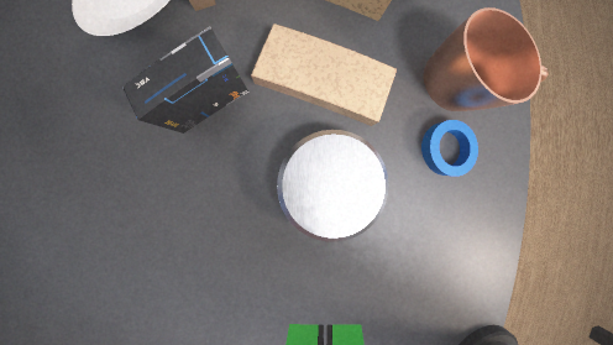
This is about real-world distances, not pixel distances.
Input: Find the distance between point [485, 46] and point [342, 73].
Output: ~133 millimetres.
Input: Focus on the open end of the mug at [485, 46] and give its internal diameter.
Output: ~69 millimetres.
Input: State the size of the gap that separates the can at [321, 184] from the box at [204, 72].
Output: ~62 millimetres.
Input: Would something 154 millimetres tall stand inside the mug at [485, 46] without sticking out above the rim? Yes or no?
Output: No.
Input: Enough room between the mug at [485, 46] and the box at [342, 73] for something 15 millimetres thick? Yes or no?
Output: Yes.
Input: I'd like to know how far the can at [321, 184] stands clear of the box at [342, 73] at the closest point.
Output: ~17 millimetres.
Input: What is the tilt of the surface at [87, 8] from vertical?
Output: ~67°.
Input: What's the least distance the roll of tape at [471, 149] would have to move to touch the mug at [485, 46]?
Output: ~9 millimetres.
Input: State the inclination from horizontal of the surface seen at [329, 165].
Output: ~0°.
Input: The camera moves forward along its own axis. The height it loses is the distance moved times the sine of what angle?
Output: ~87°.
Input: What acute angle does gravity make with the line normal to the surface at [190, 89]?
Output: ~89°.
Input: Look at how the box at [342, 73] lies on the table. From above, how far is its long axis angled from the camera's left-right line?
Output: ~20°.
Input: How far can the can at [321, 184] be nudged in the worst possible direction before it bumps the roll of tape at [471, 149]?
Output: ~46 millimetres.
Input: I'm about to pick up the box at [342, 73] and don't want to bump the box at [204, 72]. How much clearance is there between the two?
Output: ~8 millimetres.
